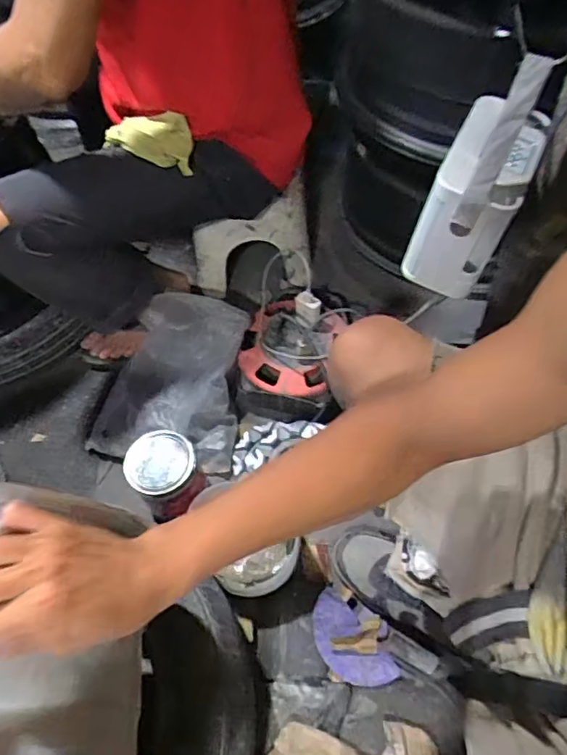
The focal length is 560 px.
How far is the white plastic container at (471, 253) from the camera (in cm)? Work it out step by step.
Edge pixels: (505, 101), (426, 289)
Real size: about 26.2 cm
Apparent size = sqrt((505 - 426)^2 + (289 - 101)^2) = 204 px
Distance from the camera = focal length * real size / apparent size = 560 * 26.2 / 204 = 71.9 cm
